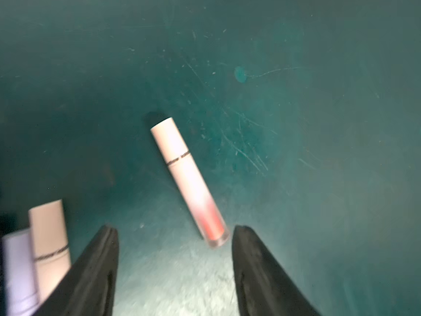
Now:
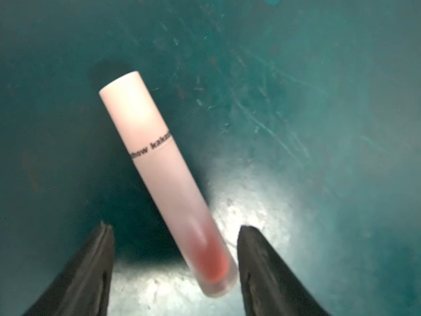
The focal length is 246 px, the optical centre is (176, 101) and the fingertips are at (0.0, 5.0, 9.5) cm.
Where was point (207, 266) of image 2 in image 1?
[210, 230]
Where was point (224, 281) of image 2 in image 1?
[220, 240]
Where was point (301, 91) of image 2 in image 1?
[261, 131]
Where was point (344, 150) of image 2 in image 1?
[289, 166]
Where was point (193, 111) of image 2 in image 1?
[199, 141]
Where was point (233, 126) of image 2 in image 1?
[222, 150]
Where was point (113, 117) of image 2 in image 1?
[158, 143]
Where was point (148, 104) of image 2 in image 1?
[178, 135]
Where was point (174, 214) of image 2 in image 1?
[192, 199]
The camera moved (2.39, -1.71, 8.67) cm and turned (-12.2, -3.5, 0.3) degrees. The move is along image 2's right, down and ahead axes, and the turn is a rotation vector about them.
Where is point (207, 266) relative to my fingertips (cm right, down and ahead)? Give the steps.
In image 1: (210, 230)
Lens distortion: small
Without the rotation = (210, 230) rotated by (12.2, 3.5, -0.3) degrees = (223, 170)
Disparity in y = 170 − 266 = -96 px
Pixels from centre = 170 − 101 = 69 px
Depth = (focal length × move down − pixels from centre × move ahead) ÷ disparity = (246 × (-1.71) − 69 × 8.67) ÷ (-96) = (-420.66 − 598.23) ÷ (-96) = -1018.89 ÷ (-96) = 10.6 cm
Right of the camera ≈ 1.3 cm
Down from the camera ≈ 6.7 cm
From the fingertips = (right, down, depth) − fingertips = (1.3, 6.7, 10.6) − (0.0, 5.0, 9.5) = (1.3, 1.7, 1.1) cm
Would the fingertips close on that exact spot? no
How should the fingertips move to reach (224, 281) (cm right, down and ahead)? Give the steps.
In image 1: (220, 240)
Lens distortion: small
Without the rotation = (220, 240) rotated by (12.2, 3.5, -0.3) degrees = (232, 178)
Disparity in y = 178 − 281 = -103 px
Pixels from centre = 178 − 101 = 77 px
Depth = (focal length × move down − pixels from centre × move ahead) ÷ disparity = (246 × (-1.71) − 77 × 8.67) ÷ (-103) = (-420.66 − 667.59) ÷ (-103) = -1088.25 ÷ (-103) = 10.6 cm
Right of the camera ≈ 2.1 cm
Down from the camera ≈ 7.3 cm
From the fingertips = (right, down, depth) − fingertips = (2.1, 7.3, 10.6) − (0.0, 5.0, 9.5) = (2.1, 2.3, 1.1) cm
Would the fingertips close on that exact spot? no
